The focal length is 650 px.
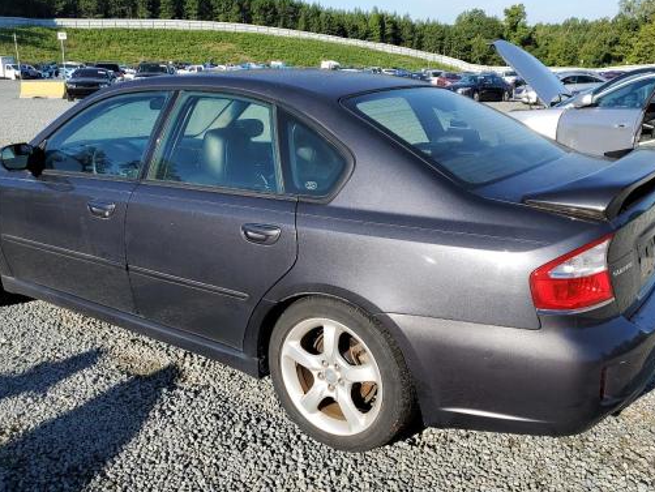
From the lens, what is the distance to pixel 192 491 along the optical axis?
244 cm

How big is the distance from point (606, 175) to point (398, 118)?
902mm

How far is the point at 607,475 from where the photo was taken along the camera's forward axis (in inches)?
99.4

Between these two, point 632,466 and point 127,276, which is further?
point 127,276

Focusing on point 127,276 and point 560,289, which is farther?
point 127,276

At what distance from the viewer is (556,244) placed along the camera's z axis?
2193mm

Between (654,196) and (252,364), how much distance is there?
182cm

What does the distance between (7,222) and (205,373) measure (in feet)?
5.10

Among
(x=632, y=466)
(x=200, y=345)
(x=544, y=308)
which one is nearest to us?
(x=544, y=308)

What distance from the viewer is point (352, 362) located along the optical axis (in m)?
2.65

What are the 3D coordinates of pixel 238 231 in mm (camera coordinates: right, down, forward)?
(-382, -61, 2764)

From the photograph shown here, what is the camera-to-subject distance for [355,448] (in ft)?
8.64

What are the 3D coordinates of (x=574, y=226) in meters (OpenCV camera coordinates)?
(0.84, -0.07, 2.25)

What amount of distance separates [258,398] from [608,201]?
1.80 meters

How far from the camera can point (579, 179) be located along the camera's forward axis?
2597 millimetres

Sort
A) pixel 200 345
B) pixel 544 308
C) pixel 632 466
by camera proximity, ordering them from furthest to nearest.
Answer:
pixel 200 345 → pixel 632 466 → pixel 544 308

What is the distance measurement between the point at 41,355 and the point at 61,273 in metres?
0.47

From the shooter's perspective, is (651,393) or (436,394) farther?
(651,393)

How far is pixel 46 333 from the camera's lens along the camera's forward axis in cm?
385

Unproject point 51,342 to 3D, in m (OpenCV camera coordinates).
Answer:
(-1.61, 0.56, 3.72)

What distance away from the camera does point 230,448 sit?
8.92 ft

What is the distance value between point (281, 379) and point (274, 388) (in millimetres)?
77

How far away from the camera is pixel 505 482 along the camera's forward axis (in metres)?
2.51
